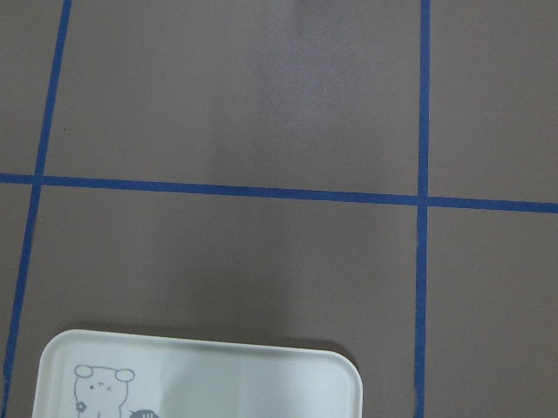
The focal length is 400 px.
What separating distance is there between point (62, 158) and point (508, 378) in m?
0.50

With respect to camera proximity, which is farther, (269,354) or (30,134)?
(30,134)

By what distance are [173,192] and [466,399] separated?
0.35m

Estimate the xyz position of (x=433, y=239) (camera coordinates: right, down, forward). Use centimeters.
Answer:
(15.4, 3.1, 40.0)

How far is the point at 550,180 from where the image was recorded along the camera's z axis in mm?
402

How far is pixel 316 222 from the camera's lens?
409mm

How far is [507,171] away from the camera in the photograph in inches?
15.96

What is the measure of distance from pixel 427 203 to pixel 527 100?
0.497ft

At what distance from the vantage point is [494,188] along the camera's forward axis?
1.325 ft

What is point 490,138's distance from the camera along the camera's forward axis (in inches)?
16.17

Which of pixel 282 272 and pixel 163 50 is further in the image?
pixel 163 50

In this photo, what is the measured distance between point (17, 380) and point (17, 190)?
0.20 m

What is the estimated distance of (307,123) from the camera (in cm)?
42.3

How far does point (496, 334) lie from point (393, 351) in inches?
3.93

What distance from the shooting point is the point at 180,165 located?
0.42 meters

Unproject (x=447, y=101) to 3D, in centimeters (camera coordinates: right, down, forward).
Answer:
(17.5, -11.1, 41.8)

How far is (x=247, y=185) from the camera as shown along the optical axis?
417 mm

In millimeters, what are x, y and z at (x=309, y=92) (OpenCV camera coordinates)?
(32, -122, 427)

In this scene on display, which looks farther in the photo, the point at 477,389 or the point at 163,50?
the point at 163,50

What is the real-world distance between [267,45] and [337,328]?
306 mm

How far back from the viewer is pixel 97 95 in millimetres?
439
